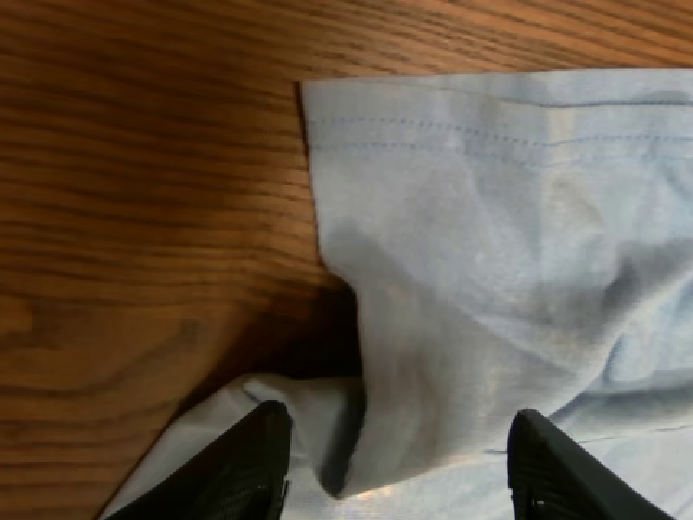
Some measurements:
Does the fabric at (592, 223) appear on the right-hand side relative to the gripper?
yes
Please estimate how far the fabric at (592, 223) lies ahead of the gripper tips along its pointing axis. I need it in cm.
6.4
